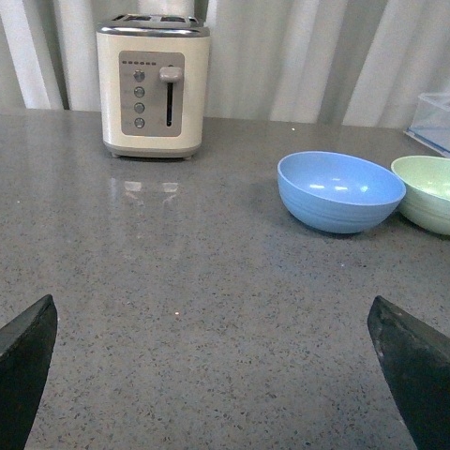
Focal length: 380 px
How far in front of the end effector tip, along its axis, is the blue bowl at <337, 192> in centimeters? Along the tool axis, the blue bowl at <337, 192> sits beyond the tool tip by 33.8 cm.
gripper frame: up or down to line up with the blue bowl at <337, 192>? To aim directly at the blue bowl at <337, 192>, the end effector must shift, in its own frame, down.
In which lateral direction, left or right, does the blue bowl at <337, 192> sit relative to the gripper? To grasp the blue bowl at <337, 192>, the jaws have to slide right.
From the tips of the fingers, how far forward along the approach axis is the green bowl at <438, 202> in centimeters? The green bowl at <438, 202> lies ahead of the gripper tips, along the gripper axis, by 26.4 cm.
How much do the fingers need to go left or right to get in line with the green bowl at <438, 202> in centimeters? Laterally, the green bowl at <438, 202> lies away from the gripper tips by 26.1 cm right.
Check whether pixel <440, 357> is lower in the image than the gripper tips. Yes.
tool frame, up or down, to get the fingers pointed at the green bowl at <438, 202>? In the gripper frame, the vertical direction toward the green bowl at <438, 202> is down.
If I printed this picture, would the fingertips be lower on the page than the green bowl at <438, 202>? Yes.
